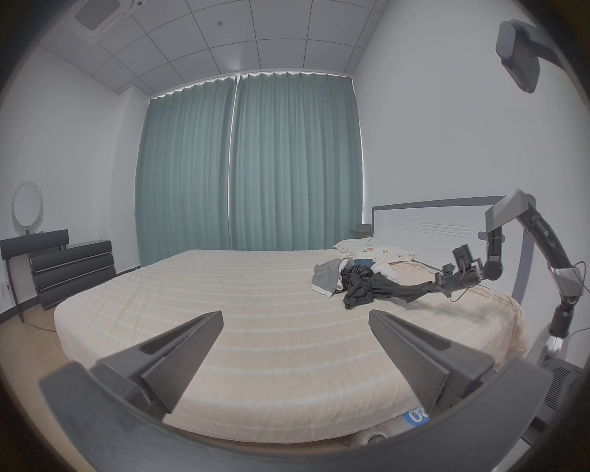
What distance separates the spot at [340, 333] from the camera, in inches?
16.4 inches
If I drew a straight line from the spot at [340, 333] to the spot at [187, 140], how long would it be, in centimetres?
265.4 centimetres
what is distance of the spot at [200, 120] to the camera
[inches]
68.1 inches
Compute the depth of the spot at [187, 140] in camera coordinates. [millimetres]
1758 millimetres
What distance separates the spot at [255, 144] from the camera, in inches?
71.6 inches
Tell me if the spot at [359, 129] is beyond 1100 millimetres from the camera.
yes
